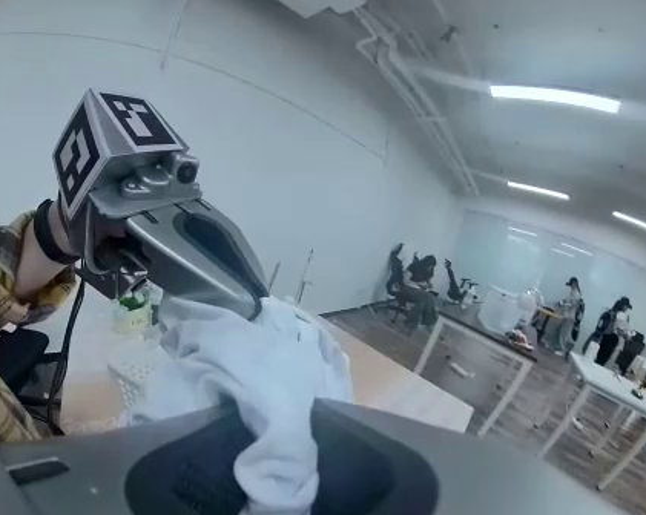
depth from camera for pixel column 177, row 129 119.6 centimetres
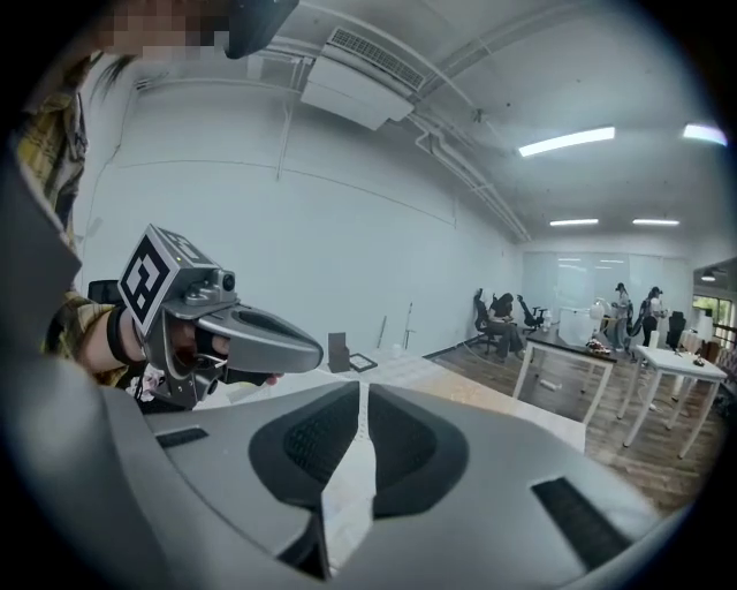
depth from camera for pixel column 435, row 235 226.1 centimetres
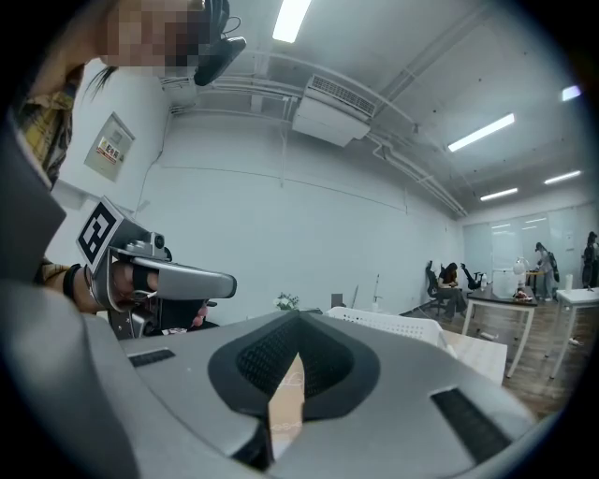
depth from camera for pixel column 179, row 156 131.7 centimetres
